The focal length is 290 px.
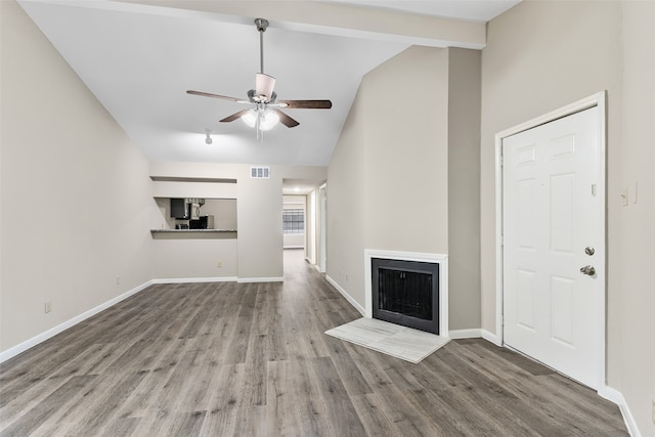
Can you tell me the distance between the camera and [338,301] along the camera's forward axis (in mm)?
4480

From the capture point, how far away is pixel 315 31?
2.61m

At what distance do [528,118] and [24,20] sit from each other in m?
4.73

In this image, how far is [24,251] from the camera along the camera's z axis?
108 inches

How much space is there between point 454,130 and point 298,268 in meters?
5.60

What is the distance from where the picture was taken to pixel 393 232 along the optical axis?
343 cm

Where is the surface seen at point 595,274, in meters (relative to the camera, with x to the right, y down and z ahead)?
(1.87, 0.39, 2.02)

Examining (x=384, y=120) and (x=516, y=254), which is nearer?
(x=516, y=254)

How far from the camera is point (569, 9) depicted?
84.4 inches

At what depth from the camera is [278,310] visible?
4.05m

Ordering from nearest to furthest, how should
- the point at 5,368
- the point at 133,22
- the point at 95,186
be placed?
the point at 5,368 < the point at 133,22 < the point at 95,186

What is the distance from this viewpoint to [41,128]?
117 inches

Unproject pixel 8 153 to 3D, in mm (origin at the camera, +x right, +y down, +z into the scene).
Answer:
(-2856, -587, 2594)

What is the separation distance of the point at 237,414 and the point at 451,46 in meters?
3.65

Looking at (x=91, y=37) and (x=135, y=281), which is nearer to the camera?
(x=91, y=37)

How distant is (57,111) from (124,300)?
2.84m

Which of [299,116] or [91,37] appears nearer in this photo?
[91,37]

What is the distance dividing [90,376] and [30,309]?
118 cm

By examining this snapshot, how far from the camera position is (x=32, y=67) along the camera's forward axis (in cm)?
285

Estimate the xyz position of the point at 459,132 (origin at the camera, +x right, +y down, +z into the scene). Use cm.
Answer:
(136, -89, 300)

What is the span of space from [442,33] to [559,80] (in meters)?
1.11

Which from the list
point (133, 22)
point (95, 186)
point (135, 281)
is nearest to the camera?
point (133, 22)

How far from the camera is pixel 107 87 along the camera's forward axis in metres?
3.79
